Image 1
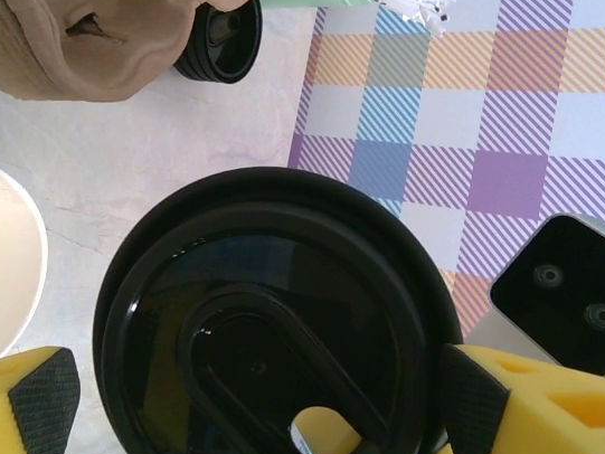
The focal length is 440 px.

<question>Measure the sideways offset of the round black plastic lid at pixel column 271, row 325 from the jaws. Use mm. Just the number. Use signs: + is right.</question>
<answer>3</answer>
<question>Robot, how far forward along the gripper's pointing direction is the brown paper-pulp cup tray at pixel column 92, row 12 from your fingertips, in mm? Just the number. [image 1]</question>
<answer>190</answer>
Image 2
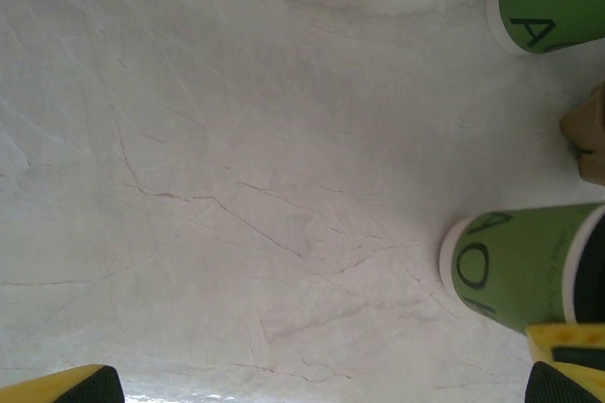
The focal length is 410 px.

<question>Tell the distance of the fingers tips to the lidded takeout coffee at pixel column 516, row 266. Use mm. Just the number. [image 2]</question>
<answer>148</answer>
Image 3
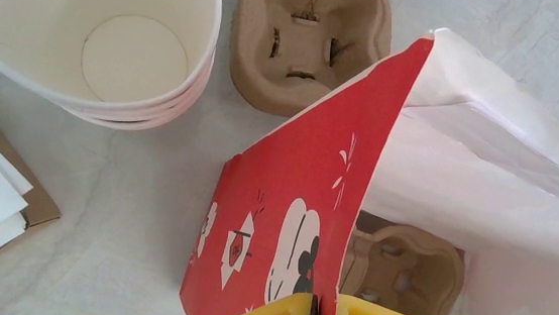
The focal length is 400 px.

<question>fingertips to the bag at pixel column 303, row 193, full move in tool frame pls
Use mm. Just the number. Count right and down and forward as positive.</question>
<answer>-5, -11, 38</answer>
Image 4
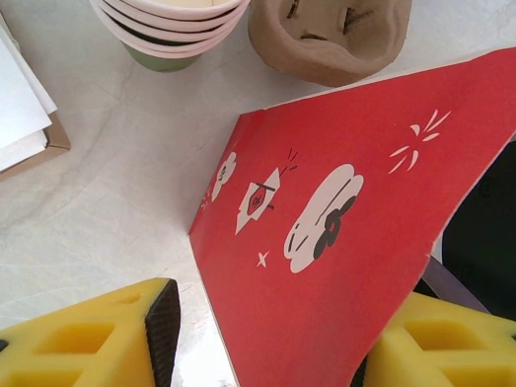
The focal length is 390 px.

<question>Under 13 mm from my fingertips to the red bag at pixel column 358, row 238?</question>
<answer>No.</answer>
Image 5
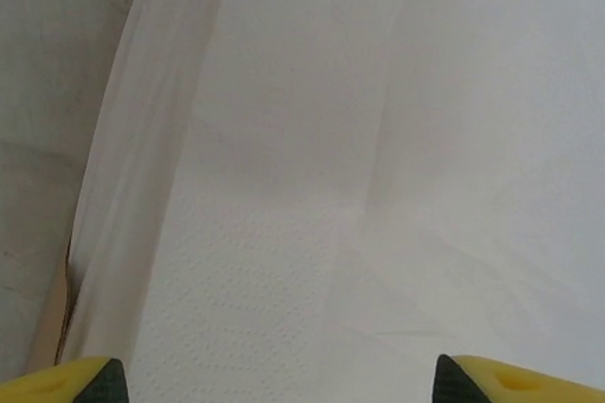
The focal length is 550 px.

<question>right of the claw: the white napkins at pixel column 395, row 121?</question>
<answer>Yes.</answer>
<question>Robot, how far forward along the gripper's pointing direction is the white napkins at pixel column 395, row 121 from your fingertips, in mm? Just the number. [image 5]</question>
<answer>41</answer>
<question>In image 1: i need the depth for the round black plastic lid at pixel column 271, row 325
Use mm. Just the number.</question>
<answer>92</answer>
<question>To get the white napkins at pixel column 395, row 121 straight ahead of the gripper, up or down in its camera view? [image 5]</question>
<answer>up</answer>
